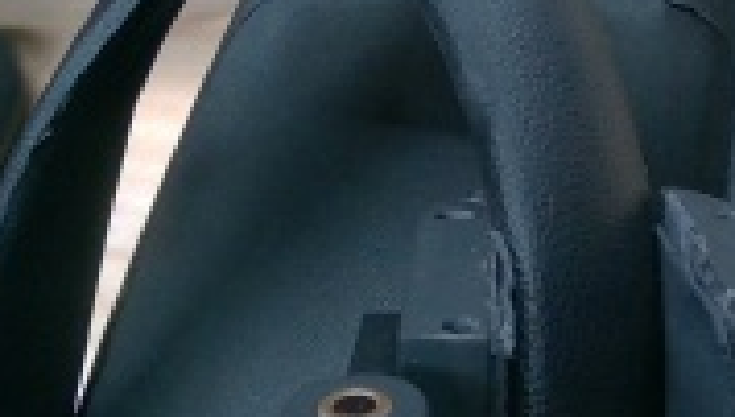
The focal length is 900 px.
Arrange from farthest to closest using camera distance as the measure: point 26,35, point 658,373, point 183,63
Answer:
point 26,35 > point 183,63 > point 658,373

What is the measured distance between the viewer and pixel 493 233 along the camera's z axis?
9.1 centimetres

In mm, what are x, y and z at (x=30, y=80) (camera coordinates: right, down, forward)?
(-106, -41, 309)

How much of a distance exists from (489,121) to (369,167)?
8.1cm

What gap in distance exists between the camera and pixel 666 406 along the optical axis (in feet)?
0.282

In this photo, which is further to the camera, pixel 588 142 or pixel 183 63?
pixel 183 63

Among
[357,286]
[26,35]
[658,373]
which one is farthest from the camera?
[26,35]

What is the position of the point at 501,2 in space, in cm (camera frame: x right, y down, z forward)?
(1.5, -2.2, 9.6)

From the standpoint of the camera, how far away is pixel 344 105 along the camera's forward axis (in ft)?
0.588

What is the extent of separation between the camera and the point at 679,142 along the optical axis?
0.133 meters

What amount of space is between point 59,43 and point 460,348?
27.1 centimetres

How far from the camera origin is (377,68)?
17.8 centimetres

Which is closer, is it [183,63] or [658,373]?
[658,373]

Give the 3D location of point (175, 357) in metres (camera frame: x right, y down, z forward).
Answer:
(-0.036, 0.029, 0.182)

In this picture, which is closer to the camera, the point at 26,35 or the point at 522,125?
the point at 522,125

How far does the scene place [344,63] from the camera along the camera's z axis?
0.597 ft

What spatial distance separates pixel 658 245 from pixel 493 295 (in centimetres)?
2.1

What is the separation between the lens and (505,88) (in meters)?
0.093

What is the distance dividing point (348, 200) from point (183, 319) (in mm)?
41

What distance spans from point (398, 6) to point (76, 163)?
0.068 meters

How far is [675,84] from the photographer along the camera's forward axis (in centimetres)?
14.3

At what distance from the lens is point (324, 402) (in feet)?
0.238
